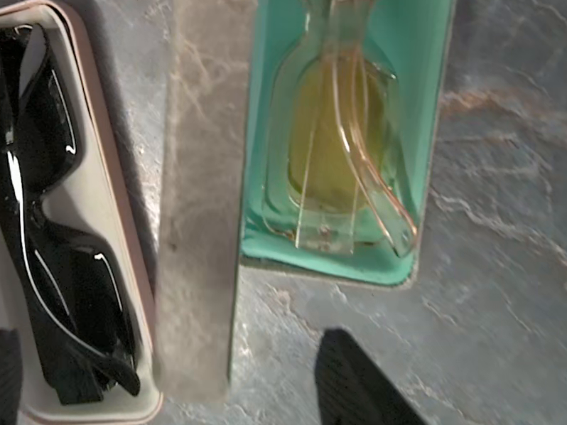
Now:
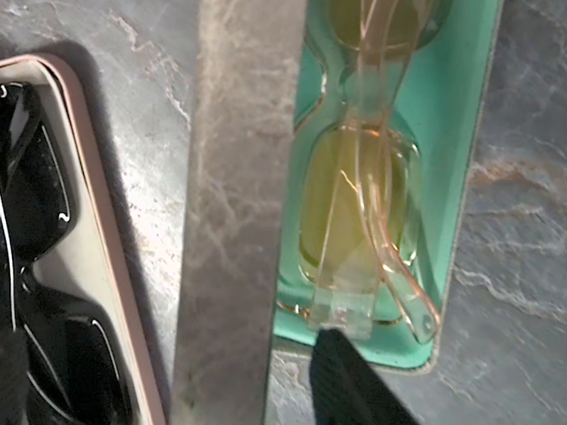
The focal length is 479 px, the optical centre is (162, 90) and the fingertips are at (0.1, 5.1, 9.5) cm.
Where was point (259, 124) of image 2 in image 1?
out of view
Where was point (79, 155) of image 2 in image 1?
[84, 92]
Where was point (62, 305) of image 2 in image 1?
[70, 238]
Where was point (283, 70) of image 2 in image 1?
out of view
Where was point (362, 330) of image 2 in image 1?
[345, 247]
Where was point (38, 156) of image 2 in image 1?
[47, 94]
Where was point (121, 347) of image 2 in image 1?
[124, 279]
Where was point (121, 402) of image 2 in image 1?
[124, 331]
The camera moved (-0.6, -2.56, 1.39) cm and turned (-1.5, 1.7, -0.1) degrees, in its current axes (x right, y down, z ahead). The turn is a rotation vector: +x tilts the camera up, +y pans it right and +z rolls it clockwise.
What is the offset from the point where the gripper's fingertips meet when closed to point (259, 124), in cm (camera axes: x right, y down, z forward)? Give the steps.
Same point in image 1: out of view, so can't triangulate
Depth by eye ≈ 7.8 cm
Right of the camera = (x - centre x) * depth / focal length = (259 - 162) * 7.8 / 479 = 1.6 cm
Down from the camera = (y - centre y) * depth / focal length = (124 - 90) * 7.8 / 479 = 0.6 cm
From the fingertips = (right, down, depth) - fingertips = (1.6, 0.6, 7.8) - (0.1, 5.1, 9.5) = (1.5, -4.5, -1.7) cm
Is that point where the fingertips would close? no
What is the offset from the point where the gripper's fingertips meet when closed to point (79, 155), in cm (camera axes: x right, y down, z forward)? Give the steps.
Same point in image 1: (84, 92)
Lens distortion: small
With the camera's turn undone = (84, 92) rotated by (1.5, -1.7, 0.1) degrees = (69, 79)
Shift in y = 79 - 155 = -76 px
Pixels from centre = 79 - 90 = -11 px
Depth = (focal length * move down - pixels from centre * move ahead) / shift = (479 * (-2.56) - (-11) * 1.39) / (-76) = (-1226.24 - (-15.29)) / (-76) = -1210.95 / (-76) = 15.9 cm
Right of the camera ≈ -2.8 cm
Down from the camera ≈ 2.0 cm
From the fingertips = (right, down, depth) - fingertips = (-2.8, 2.0, 15.9) - (0.1, 5.1, 9.5) = (-2.9, -3.1, 6.4) cm
Is that point where the fingertips would close? no
